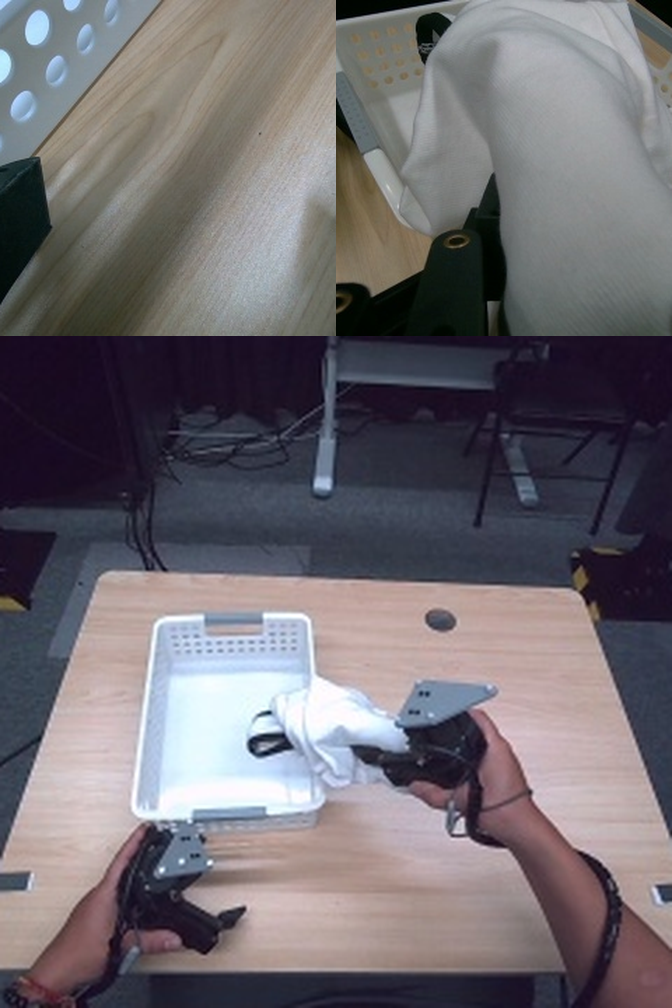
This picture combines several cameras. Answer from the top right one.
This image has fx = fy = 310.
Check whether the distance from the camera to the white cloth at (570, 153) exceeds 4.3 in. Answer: no
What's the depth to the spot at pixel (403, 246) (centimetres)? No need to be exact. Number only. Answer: 24
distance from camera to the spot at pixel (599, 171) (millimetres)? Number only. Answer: 60
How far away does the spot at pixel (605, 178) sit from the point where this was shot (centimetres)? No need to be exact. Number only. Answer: 6
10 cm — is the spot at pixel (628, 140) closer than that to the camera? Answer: yes
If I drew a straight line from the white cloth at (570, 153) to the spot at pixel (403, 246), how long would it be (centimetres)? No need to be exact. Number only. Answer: 21
